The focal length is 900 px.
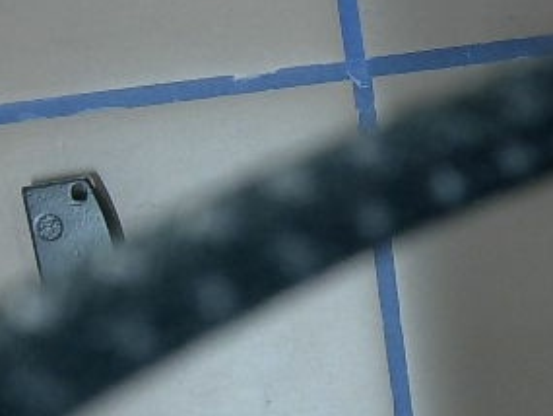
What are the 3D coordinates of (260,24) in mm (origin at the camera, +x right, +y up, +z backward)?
(-7, 92, -457)

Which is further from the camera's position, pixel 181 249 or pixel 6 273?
pixel 6 273

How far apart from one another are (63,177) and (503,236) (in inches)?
8.98

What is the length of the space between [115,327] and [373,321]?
1.093 feet

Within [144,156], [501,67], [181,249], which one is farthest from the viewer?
[144,156]

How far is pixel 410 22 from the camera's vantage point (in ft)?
1.465

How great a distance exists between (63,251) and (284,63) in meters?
0.148

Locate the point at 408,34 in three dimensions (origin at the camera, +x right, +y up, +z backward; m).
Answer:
(0.066, 0.087, -0.447)

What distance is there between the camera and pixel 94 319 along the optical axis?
0.144 metres

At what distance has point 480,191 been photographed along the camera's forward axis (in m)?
0.162

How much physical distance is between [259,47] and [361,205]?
1.037 ft

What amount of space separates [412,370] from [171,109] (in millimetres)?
183

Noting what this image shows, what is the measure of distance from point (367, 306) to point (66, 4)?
214 mm

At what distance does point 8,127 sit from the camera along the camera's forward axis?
0.481 m

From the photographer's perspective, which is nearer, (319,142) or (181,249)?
(181,249)

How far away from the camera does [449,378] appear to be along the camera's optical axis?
464mm

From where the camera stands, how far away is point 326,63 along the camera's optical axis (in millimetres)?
454

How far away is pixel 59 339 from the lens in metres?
0.142

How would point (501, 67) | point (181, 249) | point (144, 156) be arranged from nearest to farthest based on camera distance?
point (181, 249), point (501, 67), point (144, 156)

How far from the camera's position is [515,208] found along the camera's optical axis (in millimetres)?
449

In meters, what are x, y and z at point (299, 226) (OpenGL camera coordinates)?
(0.004, -0.003, -0.151)

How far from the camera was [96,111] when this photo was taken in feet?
1.554
